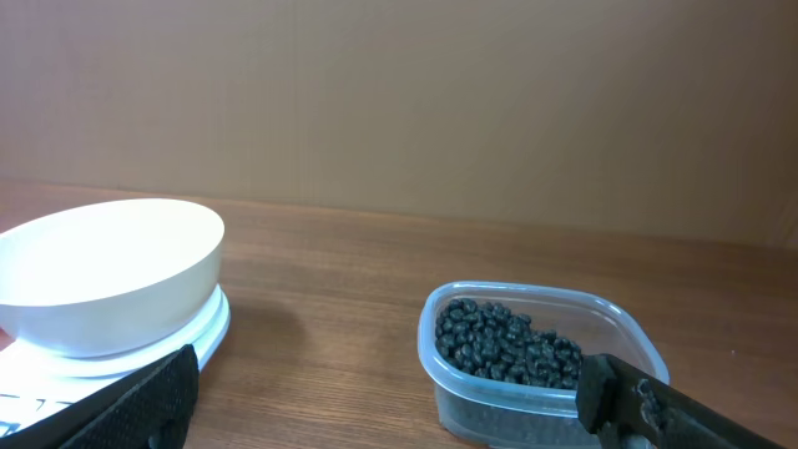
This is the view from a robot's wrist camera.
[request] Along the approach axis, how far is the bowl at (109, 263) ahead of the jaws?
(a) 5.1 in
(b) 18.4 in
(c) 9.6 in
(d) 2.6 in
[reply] c
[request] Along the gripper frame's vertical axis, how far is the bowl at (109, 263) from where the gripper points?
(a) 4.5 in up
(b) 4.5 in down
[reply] b
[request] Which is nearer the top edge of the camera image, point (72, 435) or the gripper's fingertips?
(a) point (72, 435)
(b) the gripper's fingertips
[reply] b
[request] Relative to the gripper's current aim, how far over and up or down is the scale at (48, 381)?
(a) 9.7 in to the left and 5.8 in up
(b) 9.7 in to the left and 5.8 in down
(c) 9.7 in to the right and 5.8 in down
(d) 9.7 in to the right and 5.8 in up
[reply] b
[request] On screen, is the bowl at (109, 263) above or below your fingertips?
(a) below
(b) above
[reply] b
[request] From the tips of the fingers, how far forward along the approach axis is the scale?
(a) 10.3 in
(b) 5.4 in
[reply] b
